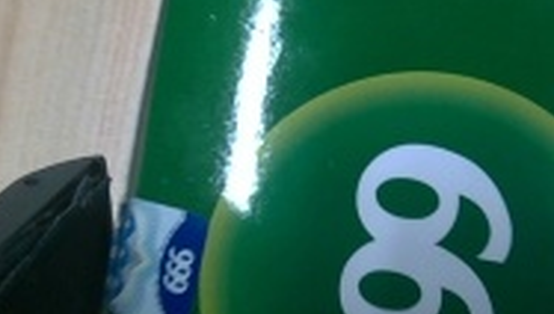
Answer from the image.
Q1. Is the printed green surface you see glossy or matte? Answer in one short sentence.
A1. It is glossy, with a bright streak of reflected light on it.

Q2. For this image, determine the depth of the spot at pixel (x=117, y=152). Report lengths in mm.
A2. ~163 mm.

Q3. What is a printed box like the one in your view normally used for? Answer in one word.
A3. Packaging

Q4. depth from camera for the spot at pixel (x=285, y=22)
Report lengths in mm.
A4. ~79 mm.

Q5. Tell me how far into the scene the box at (x=416, y=282) sits, measured from the camera. Report lengths in mm.
A5. ~79 mm.

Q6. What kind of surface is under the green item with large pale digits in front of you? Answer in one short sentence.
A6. It is on a pale surface that looks like wood.

